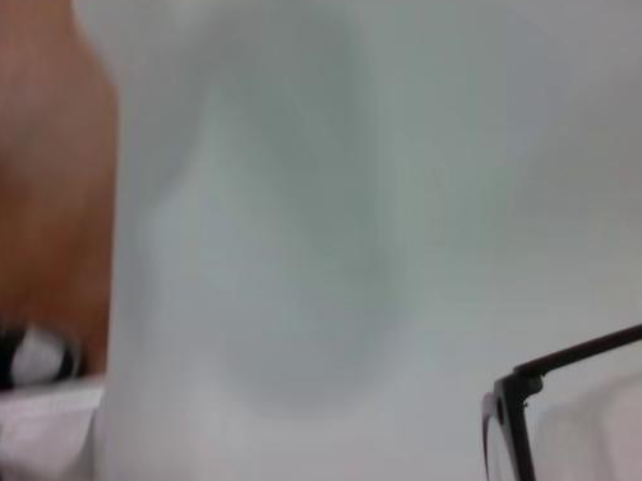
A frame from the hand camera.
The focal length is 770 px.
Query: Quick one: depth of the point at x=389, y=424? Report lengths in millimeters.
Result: 276 millimeters
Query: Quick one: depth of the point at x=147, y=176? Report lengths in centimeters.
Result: 33.3 centimeters
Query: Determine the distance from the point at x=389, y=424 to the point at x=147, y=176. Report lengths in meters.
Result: 0.147 meters
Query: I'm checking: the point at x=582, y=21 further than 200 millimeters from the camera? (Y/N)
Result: Y
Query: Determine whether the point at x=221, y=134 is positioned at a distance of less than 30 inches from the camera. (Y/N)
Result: Y
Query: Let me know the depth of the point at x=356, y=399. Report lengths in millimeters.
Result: 281 millimeters
